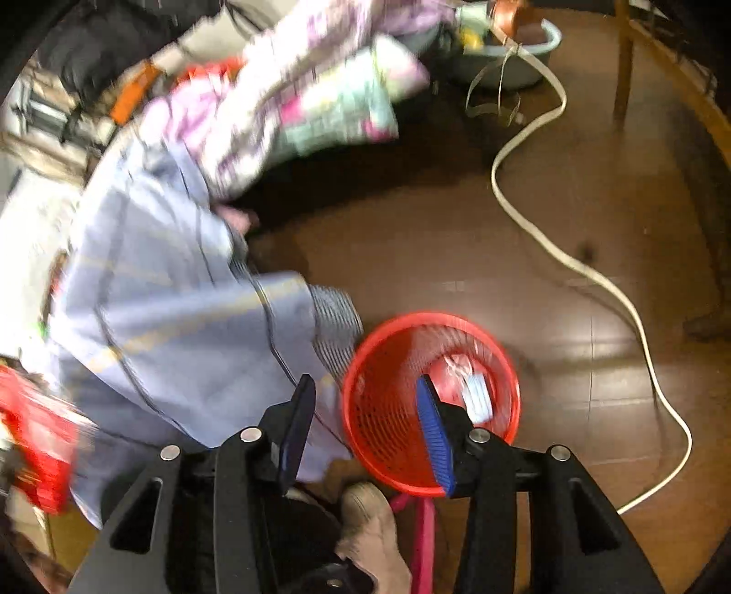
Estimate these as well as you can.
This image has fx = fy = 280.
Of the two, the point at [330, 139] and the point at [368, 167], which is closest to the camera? I'd say the point at [330, 139].
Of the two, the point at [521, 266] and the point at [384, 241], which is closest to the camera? I'd say the point at [521, 266].
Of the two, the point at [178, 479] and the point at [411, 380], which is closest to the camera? I'd say the point at [178, 479].
